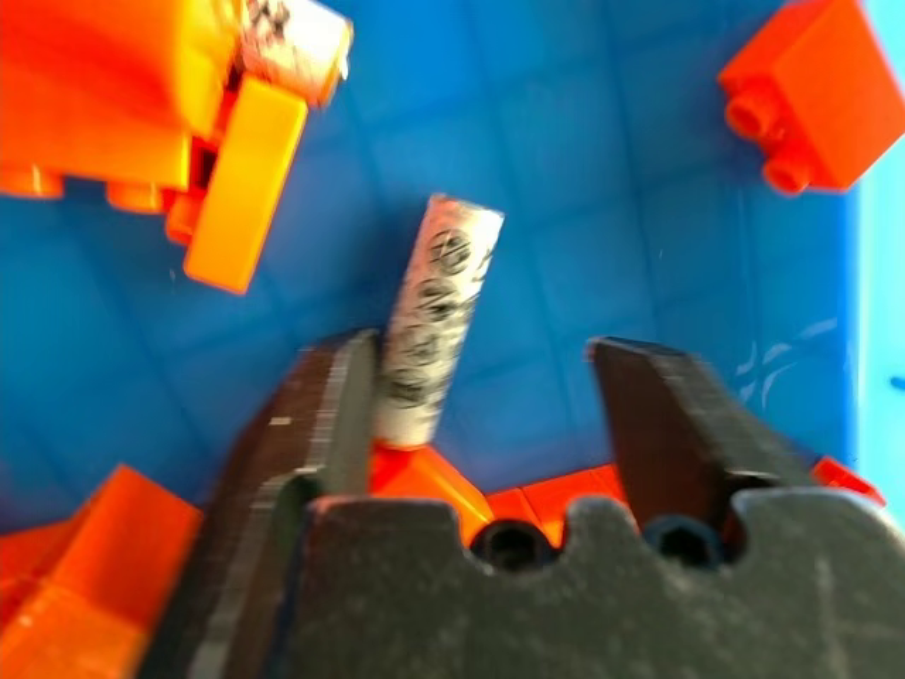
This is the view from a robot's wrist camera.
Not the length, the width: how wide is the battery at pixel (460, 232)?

Approximately 0.014 metres.

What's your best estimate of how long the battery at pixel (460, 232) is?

Approximately 0.050 metres.

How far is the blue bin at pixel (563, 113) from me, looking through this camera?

Approximately 0.107 metres.

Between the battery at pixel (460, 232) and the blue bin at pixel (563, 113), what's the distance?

Approximately 0.034 metres.

